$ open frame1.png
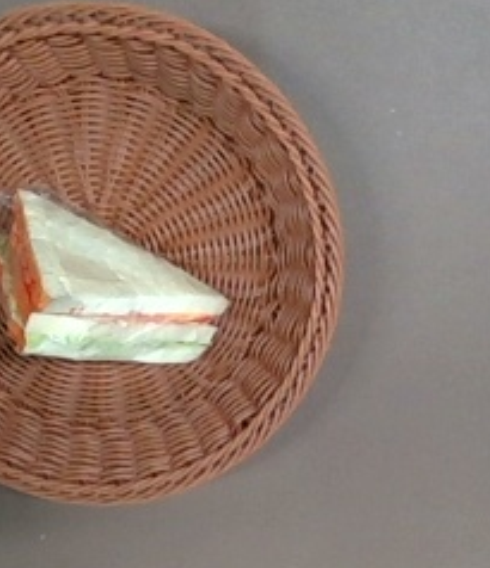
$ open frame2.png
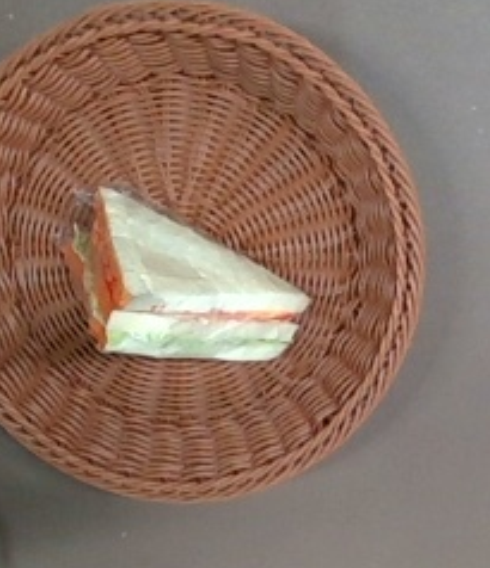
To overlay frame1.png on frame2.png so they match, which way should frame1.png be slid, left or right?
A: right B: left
A
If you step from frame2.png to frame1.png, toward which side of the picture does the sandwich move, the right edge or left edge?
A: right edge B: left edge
B
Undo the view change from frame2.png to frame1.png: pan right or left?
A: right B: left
B
